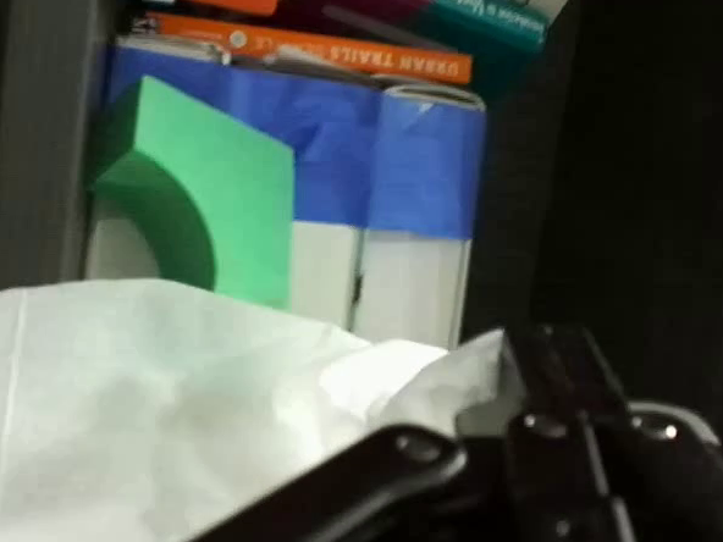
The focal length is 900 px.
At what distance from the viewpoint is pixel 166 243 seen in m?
0.347

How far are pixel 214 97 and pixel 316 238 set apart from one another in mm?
78

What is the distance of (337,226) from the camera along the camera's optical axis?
0.412 meters

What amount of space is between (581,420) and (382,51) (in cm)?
31.4

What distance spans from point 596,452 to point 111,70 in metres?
0.281

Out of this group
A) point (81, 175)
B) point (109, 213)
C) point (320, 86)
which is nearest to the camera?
point (81, 175)

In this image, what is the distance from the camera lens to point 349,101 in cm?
40.6

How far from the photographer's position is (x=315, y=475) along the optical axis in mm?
113

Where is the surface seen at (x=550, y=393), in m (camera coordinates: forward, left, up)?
(0.138, -0.029, -0.019)

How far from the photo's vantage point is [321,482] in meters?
0.111

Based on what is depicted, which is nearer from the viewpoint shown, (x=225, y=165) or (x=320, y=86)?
(x=225, y=165)

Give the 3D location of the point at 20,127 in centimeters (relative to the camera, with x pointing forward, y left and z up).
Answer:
(28.9, 10.8, 4.5)

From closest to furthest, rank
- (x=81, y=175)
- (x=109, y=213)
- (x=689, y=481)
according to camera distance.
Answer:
(x=689, y=481) < (x=81, y=175) < (x=109, y=213)

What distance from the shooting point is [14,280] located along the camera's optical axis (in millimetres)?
295

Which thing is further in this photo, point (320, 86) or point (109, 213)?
point (320, 86)

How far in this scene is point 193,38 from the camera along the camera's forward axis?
1.199 ft

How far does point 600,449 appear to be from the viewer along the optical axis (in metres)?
0.125

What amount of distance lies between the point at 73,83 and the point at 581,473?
0.234 m

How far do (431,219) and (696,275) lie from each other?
0.175 m

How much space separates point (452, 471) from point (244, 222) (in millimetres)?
244

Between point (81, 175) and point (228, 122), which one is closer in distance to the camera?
point (81, 175)

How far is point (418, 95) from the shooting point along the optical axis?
16.44 inches

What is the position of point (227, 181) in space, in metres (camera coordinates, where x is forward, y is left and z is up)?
(0.352, 0.052, 0.035)
